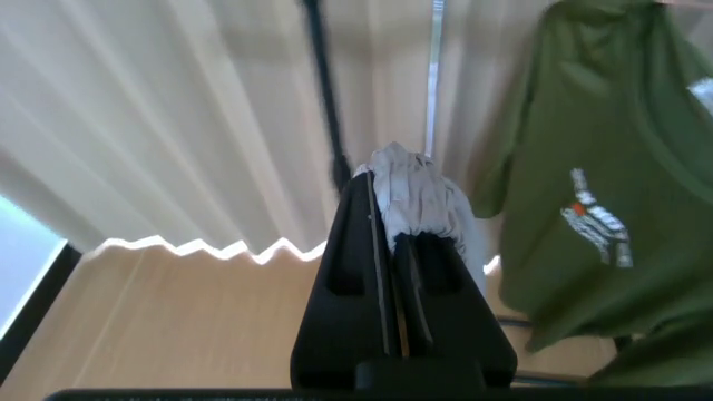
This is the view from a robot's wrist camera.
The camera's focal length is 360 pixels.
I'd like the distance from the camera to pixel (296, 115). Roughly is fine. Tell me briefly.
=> Maybe 703 millimetres.
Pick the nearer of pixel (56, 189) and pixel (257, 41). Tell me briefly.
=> Pretty sure it's pixel (257, 41).
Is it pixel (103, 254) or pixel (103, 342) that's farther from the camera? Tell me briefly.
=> pixel (103, 254)
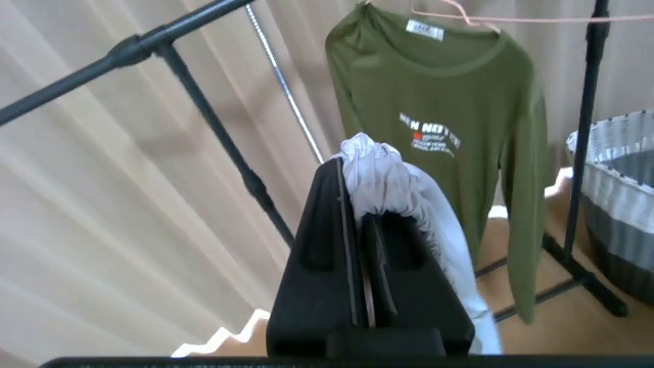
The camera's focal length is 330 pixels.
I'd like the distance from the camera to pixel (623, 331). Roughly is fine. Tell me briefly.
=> Maybe 921 millimetres.
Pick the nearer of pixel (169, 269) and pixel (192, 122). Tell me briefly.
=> Pretty sure it's pixel (192, 122).
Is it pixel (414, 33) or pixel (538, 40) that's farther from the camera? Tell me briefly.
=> pixel (538, 40)
